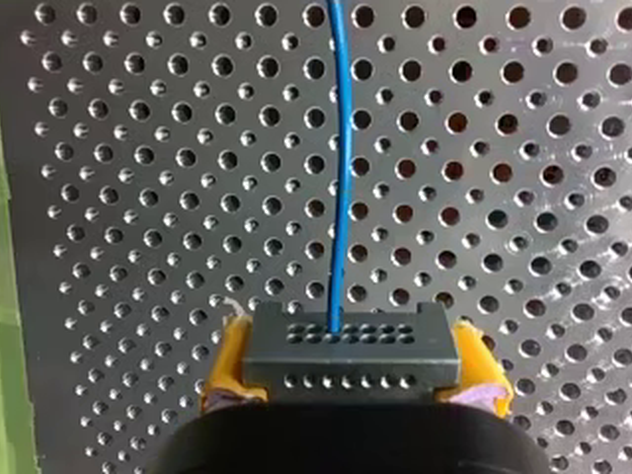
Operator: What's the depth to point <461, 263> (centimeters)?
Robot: 26.3 centimeters
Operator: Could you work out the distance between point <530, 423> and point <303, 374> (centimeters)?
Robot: 21.7 centimeters
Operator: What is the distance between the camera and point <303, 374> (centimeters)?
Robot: 10.2 centimeters
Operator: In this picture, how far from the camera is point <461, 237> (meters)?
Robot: 0.260 meters
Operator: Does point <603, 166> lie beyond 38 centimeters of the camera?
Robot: no
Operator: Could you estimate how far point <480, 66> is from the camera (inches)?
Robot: 9.3 inches
